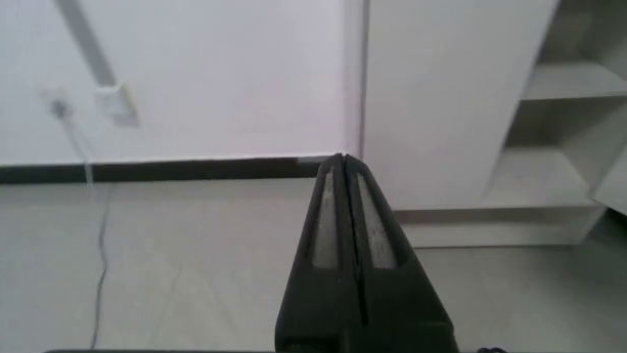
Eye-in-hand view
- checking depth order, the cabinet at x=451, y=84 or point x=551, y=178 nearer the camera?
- Should be the cabinet at x=451, y=84.
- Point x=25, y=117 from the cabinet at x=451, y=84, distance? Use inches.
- About 35.8 in.
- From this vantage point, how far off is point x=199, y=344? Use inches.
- Its depth is about 22.6 in.
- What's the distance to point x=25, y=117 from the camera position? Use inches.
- 29.9 in.
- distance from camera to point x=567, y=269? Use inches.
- It's roughly 25.3 in from the lens.
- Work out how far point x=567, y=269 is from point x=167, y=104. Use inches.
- Close to 35.5 in.
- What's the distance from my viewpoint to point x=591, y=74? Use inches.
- 22.0 in.
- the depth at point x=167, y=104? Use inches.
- 28.9 in.
